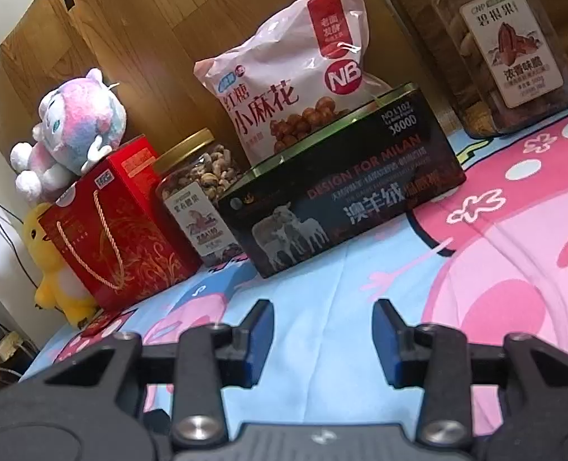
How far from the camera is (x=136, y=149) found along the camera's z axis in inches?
21.24

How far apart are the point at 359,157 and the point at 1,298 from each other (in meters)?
0.827

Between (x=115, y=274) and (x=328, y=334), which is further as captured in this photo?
(x=115, y=274)

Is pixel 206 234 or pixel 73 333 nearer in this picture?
pixel 206 234

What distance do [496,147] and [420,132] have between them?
82 mm

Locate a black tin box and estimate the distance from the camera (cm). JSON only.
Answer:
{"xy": [342, 192], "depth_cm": 32.5}

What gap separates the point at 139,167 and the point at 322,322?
0.379 m

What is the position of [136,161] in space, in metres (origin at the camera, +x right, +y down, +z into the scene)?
(-0.199, -0.090, 0.530)

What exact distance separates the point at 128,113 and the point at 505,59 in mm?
534

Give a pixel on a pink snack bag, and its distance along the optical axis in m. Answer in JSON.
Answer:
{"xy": [292, 75], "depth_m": 0.446}

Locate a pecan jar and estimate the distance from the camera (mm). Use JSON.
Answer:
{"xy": [496, 36], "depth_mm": 281}

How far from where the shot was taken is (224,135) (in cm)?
55.9

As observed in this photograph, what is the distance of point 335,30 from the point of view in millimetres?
438

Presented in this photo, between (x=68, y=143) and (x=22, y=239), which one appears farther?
(x=22, y=239)

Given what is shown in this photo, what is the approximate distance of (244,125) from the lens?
491 mm

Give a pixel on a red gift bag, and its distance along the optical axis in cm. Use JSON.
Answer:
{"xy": [119, 226], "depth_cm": 52.8}

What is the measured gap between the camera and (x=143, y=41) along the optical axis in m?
0.538

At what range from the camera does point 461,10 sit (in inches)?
11.16

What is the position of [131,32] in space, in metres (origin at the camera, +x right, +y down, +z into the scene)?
(-0.232, -0.288, 0.537)

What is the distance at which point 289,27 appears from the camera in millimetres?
444

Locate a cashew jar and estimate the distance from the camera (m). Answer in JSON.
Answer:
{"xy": [200, 198], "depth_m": 0.482}

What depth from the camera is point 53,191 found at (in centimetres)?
54.6
